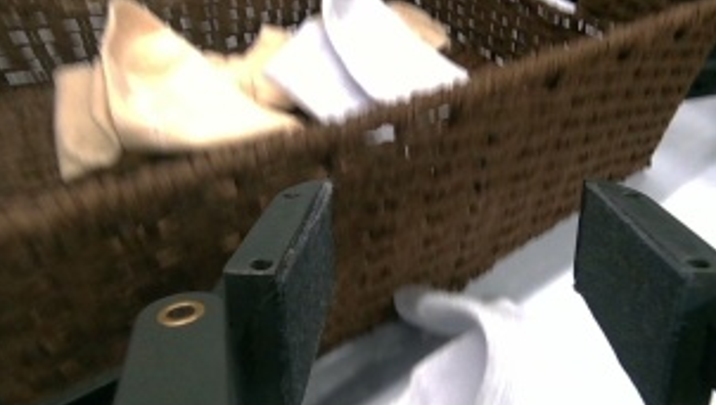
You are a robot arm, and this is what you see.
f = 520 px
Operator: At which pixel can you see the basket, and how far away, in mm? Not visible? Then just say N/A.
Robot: (518, 129), 194 millimetres
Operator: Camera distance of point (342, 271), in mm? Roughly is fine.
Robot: Roughly 187 millimetres
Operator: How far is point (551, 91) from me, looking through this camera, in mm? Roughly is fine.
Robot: Roughly 191 millimetres
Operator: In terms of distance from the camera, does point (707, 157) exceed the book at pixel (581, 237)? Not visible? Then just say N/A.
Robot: N/A
